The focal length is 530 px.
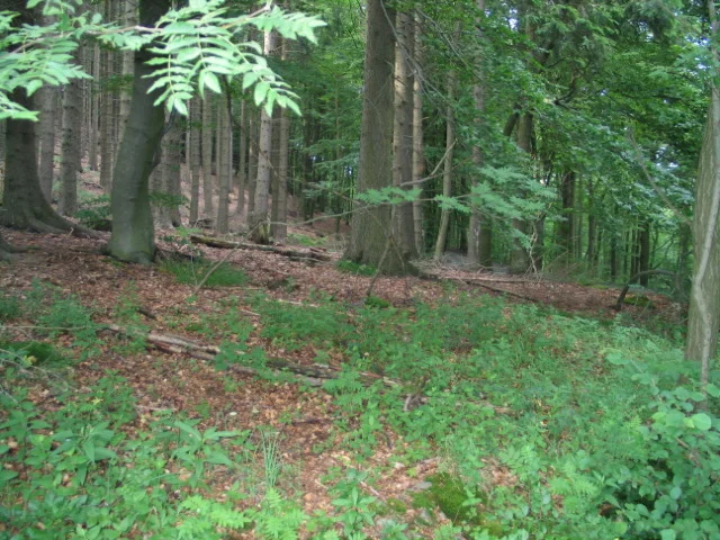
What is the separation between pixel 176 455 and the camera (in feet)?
11.3

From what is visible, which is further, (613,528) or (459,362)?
(459,362)

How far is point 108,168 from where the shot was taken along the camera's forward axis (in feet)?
59.5

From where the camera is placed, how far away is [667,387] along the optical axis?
4191 mm

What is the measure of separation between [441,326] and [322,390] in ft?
6.94

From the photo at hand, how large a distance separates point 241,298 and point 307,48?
10745 millimetres

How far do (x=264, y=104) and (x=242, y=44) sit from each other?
234 millimetres

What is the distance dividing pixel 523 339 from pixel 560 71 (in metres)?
9.76

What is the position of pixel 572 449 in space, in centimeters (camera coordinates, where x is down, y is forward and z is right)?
(135, 396, 160)

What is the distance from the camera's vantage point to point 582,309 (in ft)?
32.3

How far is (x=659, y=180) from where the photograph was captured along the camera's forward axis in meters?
7.11

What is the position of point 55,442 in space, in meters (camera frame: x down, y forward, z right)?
(1.13, 3.44, -1.99)

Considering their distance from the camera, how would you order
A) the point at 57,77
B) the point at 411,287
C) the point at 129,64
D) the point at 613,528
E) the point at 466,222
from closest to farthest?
the point at 57,77 → the point at 613,528 → the point at 411,287 → the point at 129,64 → the point at 466,222

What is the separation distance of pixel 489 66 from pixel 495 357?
4.70m

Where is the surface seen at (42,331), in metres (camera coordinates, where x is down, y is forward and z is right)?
(0.57, 4.88, -2.94)

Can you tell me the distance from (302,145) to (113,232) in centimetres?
2001

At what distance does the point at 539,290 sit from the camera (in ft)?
37.6

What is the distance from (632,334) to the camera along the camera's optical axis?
7109mm

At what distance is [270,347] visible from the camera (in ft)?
18.3

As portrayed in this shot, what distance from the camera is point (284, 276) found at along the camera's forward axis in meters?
8.68

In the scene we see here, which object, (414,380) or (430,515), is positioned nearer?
(430,515)

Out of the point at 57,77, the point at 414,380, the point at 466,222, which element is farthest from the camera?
the point at 466,222
